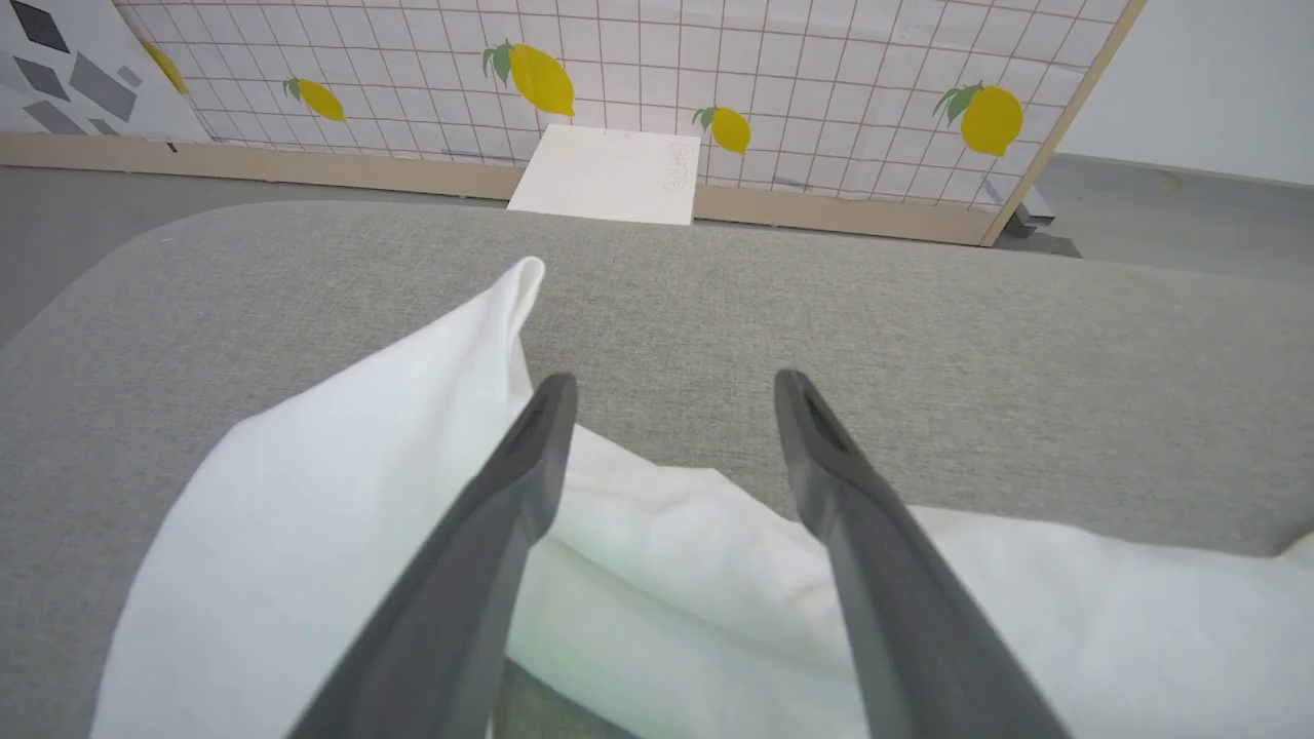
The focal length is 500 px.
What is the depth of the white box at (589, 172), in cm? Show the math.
Real size ~ 22.1 cm
Endpoints: (526, 167), (695, 182)
Size in the image = sqrt((695 - 526)**2 + (182 - 167)**2) = 170 px
Depth = focal length * real size / size in the image = 500 * 22.1 / 170 = 65.0 cm
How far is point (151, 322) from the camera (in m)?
0.206
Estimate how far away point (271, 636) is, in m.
0.125
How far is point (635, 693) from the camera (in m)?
0.119
